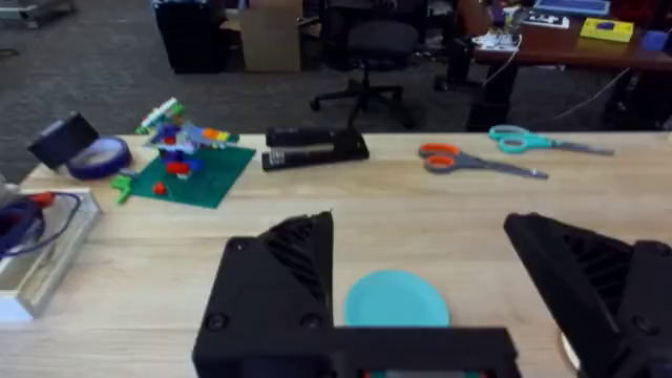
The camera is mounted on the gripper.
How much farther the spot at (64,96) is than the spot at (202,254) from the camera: 2.43 metres.
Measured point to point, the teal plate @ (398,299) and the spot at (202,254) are 0.26 metres apart.
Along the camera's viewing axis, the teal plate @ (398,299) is 0.44 metres out.
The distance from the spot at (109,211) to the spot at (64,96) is 3.03 metres.
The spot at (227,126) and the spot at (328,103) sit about 0.74 metres from each other.
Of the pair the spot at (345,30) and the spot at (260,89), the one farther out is the spot at (260,89).
